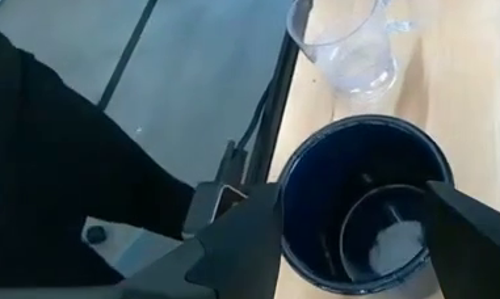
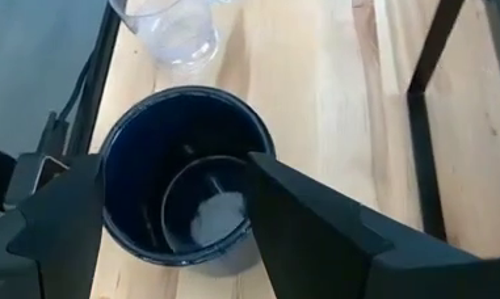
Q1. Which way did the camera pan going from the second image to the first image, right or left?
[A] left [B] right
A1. [A] left

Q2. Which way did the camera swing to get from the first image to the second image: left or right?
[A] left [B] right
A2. [B] right

